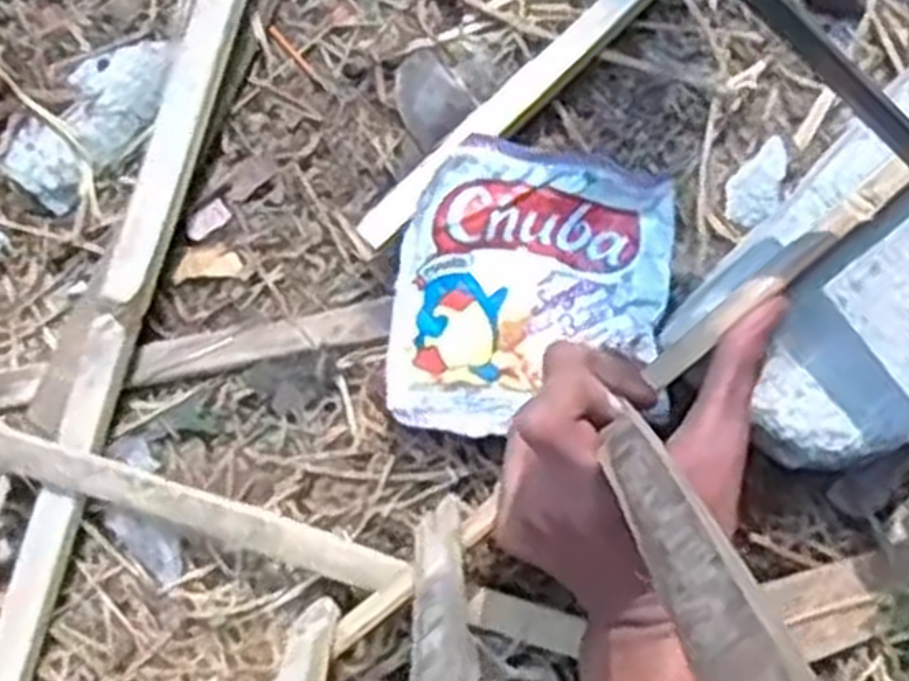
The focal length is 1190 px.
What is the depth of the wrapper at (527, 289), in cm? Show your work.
Endpoints: (482, 135), (482, 438)
Actual size ~ 13.6 cm
Size in pixels = 438 - 135 = 303 px
Distance = focal length * actual size / size in pixels = 1190 * 13.6 / 303 = 53.4 cm
